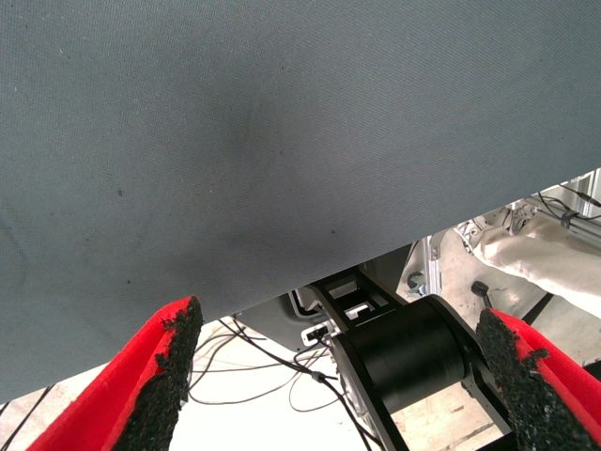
the surface at [158, 58] or the surface at [454, 277] nearer camera ... surface at [158, 58]
the surface at [120, 334] or the surface at [171, 403] nearer camera ... surface at [171, 403]
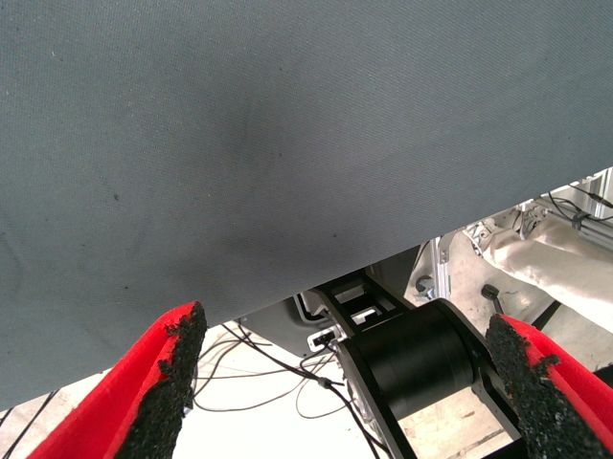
the surface at [40, 144] or the surface at [285, 207] nearer camera ... surface at [40, 144]
the surface at [44, 145] or the surface at [521, 49] nearer camera ... surface at [44, 145]
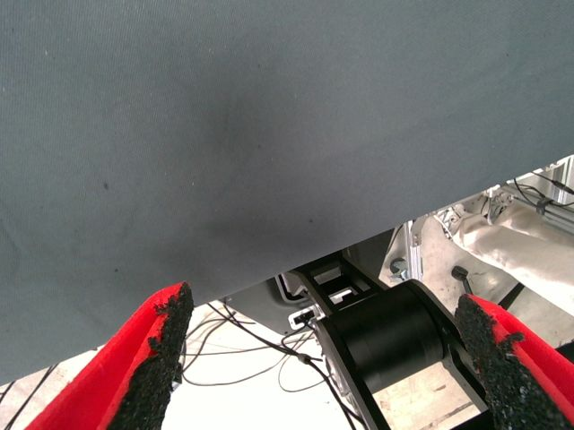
the surface at [166, 339] or the surface at [62, 97] nearer camera ... surface at [166, 339]
the surface at [45, 315] or the surface at [343, 265] nearer camera ... surface at [45, 315]
